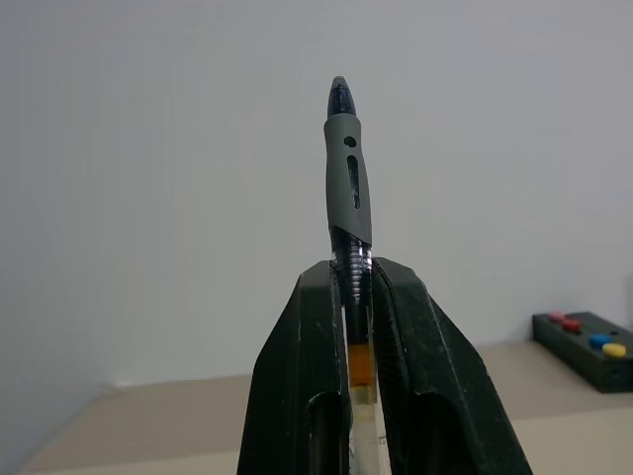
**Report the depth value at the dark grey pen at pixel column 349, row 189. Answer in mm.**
104 mm

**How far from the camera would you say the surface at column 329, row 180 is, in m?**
0.107 m

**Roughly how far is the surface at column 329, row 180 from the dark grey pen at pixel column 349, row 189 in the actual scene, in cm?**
0.6 cm

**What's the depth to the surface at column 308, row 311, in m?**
0.073 m

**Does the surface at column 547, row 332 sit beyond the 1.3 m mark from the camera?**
No

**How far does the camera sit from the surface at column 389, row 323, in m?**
0.071 m

